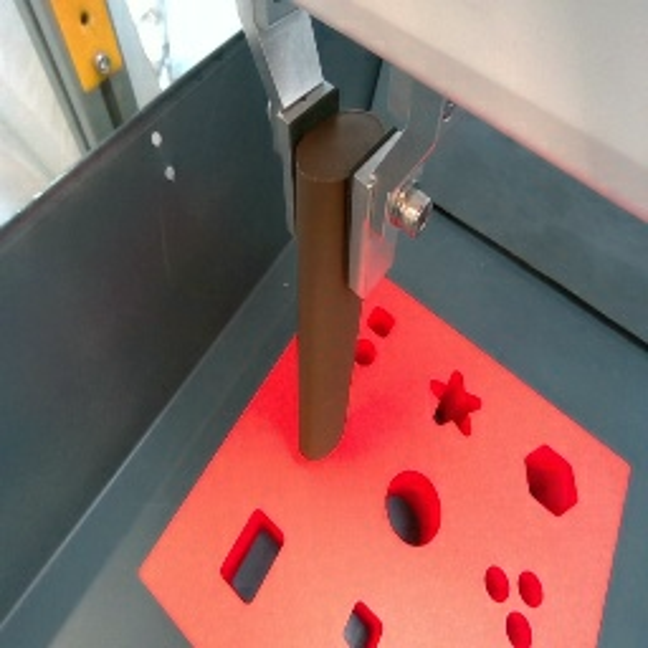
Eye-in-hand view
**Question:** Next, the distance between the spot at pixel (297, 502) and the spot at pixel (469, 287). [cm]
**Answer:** 23.9 centimetres

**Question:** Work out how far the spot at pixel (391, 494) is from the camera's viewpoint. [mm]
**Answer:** 286 millimetres

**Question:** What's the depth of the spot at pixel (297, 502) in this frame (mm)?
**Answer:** 245 millimetres

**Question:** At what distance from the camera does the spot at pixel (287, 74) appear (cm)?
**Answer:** 11.9 centimetres

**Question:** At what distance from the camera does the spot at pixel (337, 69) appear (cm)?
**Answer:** 37.0 centimetres

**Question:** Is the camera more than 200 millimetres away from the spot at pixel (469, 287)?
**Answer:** yes

